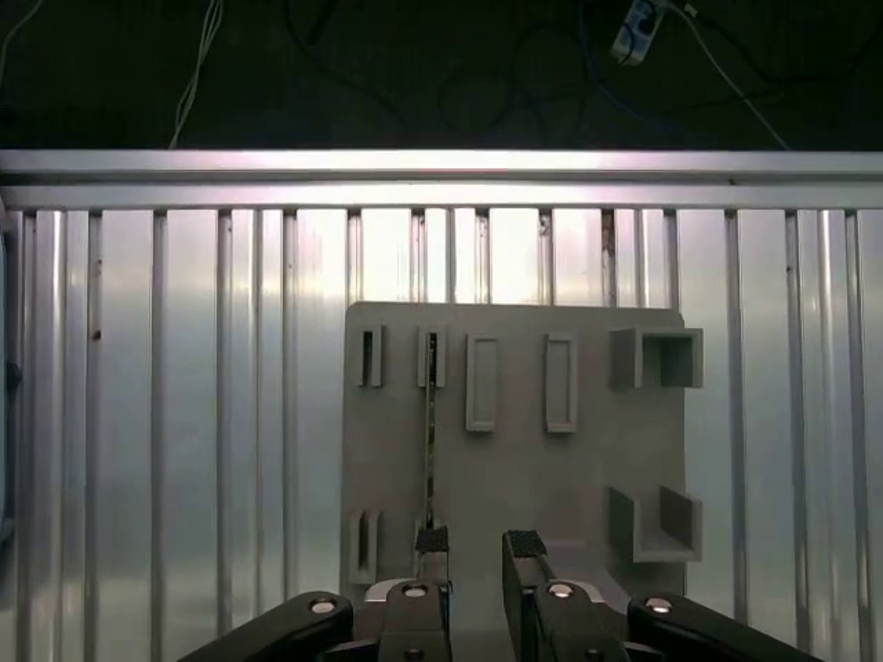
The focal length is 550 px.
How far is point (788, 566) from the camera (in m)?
0.34
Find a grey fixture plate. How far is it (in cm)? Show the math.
Position in the image: (538, 433)
Edges: (344, 479), (683, 484)
Size in pixels = √((683 - 344)² + (484 - 479)²) = 339 px
Physical size ≈ 20.5 cm
Depth = focal length × physical size / size in pixels = 550 × 20.5 / 339 = 33.3 cm
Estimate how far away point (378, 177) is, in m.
0.34
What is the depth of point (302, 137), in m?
1.14
